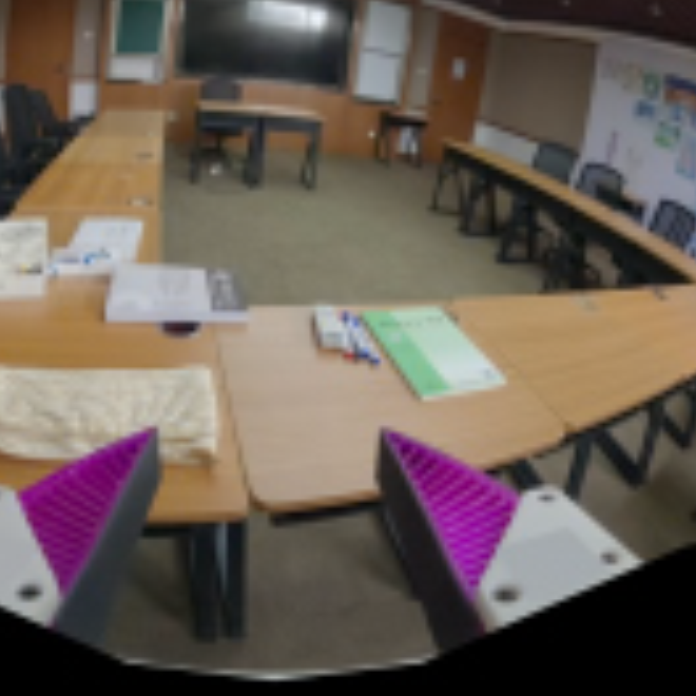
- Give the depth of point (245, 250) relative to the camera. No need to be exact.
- ~3.0 meters
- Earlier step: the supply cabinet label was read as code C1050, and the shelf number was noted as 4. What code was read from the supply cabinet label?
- C1050
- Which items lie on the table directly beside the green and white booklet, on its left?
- A few marker pens and a small whitish box-like object are next to it.
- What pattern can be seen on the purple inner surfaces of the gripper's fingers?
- Parallel ridges or stripes
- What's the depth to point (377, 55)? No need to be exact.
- ~5.5 meters
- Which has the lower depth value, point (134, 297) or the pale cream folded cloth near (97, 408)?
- The pale cream folded cloth near (97, 408)
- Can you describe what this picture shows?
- A gripper with purple-lined fingers faces wooden tables holding a booklet, pens and a cream cloth in a meeting room with chairs and a large dark screen.
